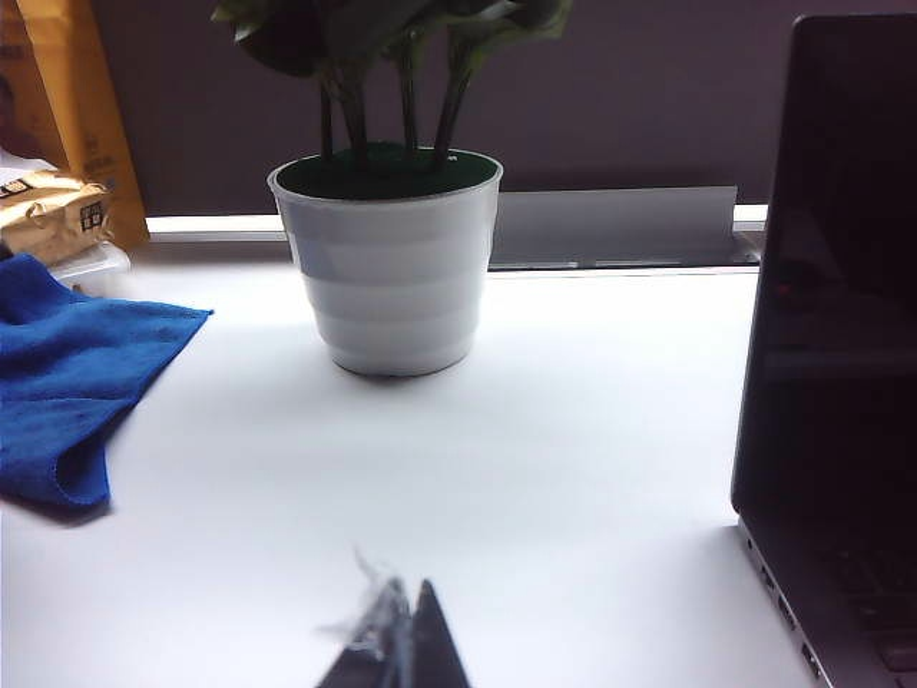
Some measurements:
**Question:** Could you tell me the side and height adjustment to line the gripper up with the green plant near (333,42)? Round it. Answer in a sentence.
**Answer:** Go 7 centimeters to the left and 5 centimeters up.

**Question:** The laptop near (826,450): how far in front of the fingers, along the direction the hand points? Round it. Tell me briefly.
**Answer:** Estimated 17 centimeters.

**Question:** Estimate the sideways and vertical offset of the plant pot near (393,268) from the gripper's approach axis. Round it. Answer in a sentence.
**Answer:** The alignment correction needed for the plant pot near (393,268) in the end effector's frame is 4 centimeters to the left and 7 centimeters down.

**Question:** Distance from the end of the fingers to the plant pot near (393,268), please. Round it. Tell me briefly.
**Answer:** Close to 31 centimeters.

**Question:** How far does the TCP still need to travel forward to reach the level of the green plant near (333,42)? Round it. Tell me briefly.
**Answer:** Estimated 33 centimeters.

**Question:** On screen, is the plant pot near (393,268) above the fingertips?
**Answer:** Yes.

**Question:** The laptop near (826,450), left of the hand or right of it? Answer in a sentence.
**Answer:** I'd say right.

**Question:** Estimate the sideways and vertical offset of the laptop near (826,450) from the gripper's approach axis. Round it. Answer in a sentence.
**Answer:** To center the laptop near (826,450) on the tool axis, the gripper moves 17 centimeters to the right and 10 centimeters down.

